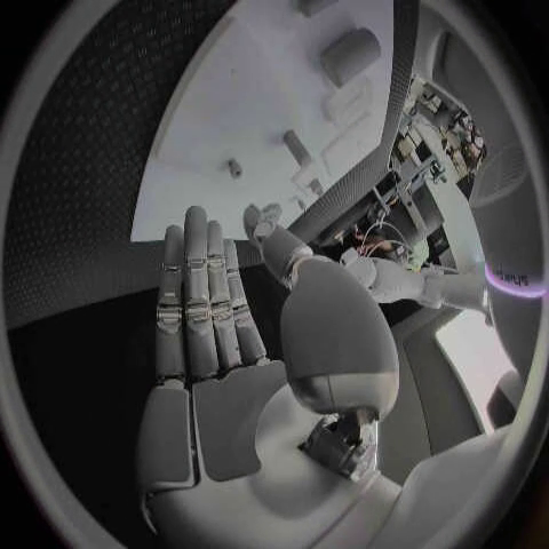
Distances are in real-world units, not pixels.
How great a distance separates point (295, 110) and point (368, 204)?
57.34 inches

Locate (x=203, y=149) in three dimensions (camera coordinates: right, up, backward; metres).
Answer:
(-0.066, 0.098, -0.124)

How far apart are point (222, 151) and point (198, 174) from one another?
1.32 inches

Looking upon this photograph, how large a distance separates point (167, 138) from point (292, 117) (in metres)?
0.135

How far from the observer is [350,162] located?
1.005ft

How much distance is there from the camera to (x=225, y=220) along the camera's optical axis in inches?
9.85

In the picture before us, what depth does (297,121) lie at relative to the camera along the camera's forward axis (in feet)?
0.501

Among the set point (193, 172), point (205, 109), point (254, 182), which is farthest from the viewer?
point (254, 182)

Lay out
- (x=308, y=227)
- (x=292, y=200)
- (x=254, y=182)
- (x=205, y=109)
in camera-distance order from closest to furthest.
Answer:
1. (x=205, y=109)
2. (x=254, y=182)
3. (x=292, y=200)
4. (x=308, y=227)

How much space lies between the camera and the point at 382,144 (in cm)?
29.9

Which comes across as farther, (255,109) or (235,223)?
(235,223)

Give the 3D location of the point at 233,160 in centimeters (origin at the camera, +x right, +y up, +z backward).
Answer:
(-4.2, 10.3, -15.5)

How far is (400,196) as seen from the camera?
918 mm

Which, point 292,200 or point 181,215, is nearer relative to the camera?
point 181,215

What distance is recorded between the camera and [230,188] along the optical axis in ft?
0.632

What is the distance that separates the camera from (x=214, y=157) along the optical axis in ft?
0.456

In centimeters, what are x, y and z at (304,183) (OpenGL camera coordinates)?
(7.1, 14.7, -28.9)

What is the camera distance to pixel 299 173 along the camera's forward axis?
25.0cm

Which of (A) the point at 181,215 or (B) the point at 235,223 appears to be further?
(B) the point at 235,223

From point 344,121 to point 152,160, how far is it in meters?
0.261

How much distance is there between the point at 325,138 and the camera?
20.0 centimetres

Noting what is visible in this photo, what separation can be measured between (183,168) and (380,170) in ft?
2.190

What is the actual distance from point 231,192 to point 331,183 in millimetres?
279
